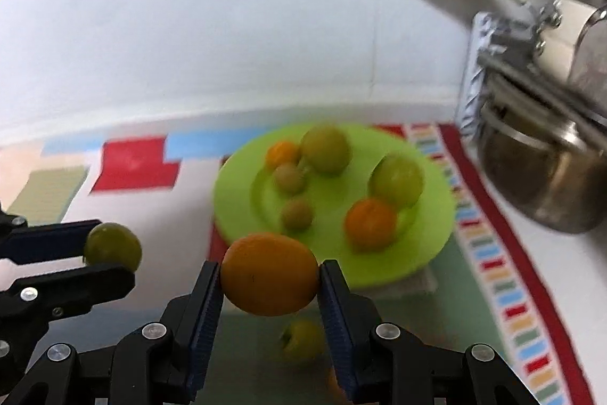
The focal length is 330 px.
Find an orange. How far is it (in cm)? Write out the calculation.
Pixel: (269, 273)
Edges: (221, 274), (318, 274)
Size in the image = 318 − 221 = 97 px
Actual size ≈ 3.3 cm
Depth = focal length × actual size / size in the image = 330 × 3.3 / 97 = 11.2 cm
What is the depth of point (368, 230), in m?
0.233
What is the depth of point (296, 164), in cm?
32.1
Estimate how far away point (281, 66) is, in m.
0.361
